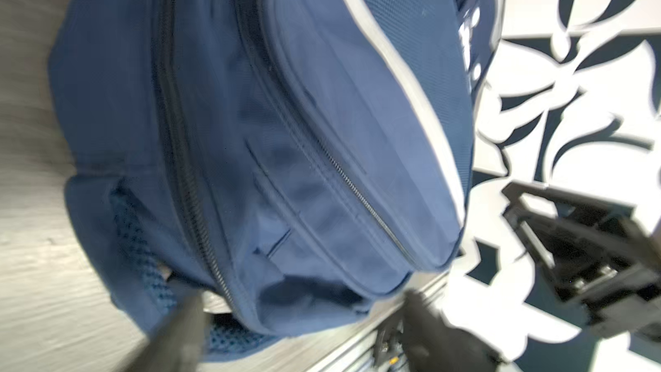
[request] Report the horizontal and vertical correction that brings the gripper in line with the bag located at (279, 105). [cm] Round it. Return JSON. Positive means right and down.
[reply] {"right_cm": -1, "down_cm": -6}
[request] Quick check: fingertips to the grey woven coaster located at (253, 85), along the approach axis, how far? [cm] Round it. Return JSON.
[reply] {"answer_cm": null}
